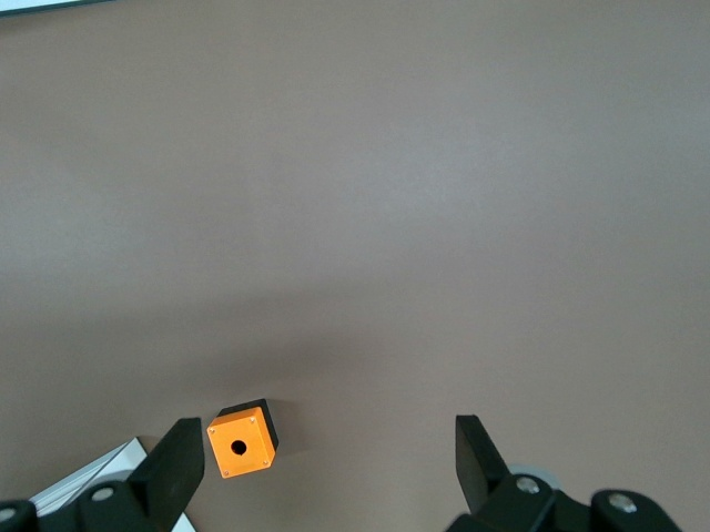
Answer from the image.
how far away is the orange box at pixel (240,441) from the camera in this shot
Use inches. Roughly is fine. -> 24 inches
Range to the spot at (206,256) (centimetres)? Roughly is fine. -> 63 centimetres
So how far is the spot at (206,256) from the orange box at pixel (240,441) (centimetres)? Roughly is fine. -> 27 centimetres
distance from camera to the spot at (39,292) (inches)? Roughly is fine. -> 25 inches
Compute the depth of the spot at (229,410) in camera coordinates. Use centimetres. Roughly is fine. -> 65 centimetres
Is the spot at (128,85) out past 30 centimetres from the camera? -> yes
